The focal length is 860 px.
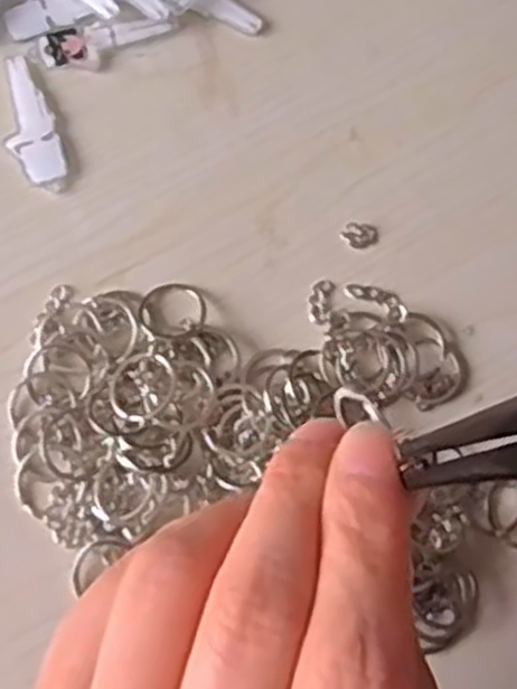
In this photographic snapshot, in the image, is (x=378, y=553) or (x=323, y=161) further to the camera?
(x=323, y=161)

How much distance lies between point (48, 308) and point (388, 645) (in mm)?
208

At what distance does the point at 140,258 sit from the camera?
32.5cm

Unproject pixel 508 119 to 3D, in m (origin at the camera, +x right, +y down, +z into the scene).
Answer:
(0.102, -0.092, 0.344)

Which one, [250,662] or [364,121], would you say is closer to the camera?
[250,662]

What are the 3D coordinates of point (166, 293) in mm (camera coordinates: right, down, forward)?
(-35, -19, 321)

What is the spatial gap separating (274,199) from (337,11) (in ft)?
0.29

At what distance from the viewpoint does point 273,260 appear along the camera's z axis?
1.074 feet

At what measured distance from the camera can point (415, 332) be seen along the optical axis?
12.67 inches

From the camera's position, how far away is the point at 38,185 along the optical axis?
327 millimetres

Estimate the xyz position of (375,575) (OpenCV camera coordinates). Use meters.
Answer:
(0.019, 0.036, 0.148)

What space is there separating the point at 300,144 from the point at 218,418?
0.369 ft

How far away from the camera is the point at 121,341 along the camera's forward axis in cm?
31.5

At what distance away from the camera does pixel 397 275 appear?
32.7 centimetres

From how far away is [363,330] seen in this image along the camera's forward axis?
31.9cm

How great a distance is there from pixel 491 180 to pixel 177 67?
135 millimetres

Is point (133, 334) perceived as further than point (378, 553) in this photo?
Yes

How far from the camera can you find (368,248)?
1.078 feet

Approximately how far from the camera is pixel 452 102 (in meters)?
0.34

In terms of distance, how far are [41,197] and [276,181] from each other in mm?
92

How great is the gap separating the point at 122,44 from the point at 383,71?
110mm
